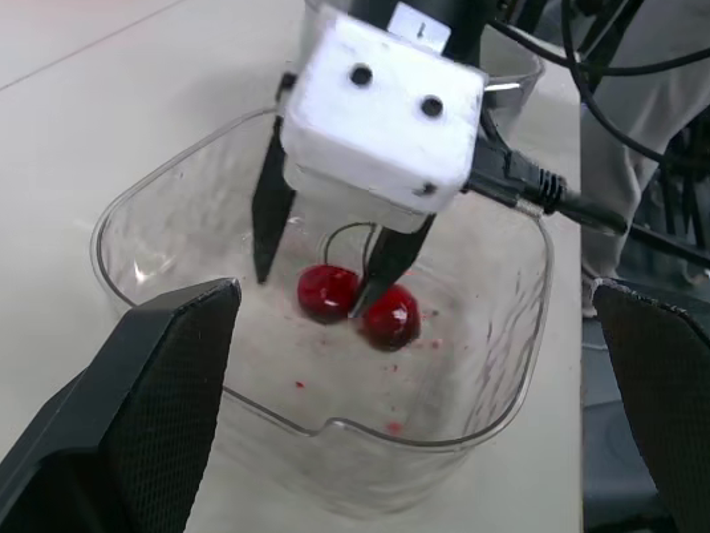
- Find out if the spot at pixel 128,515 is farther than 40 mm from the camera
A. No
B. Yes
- B. Yes
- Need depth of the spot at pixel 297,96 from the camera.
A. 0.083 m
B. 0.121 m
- B. 0.121 m
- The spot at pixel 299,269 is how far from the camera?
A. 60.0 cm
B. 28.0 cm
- B. 28.0 cm
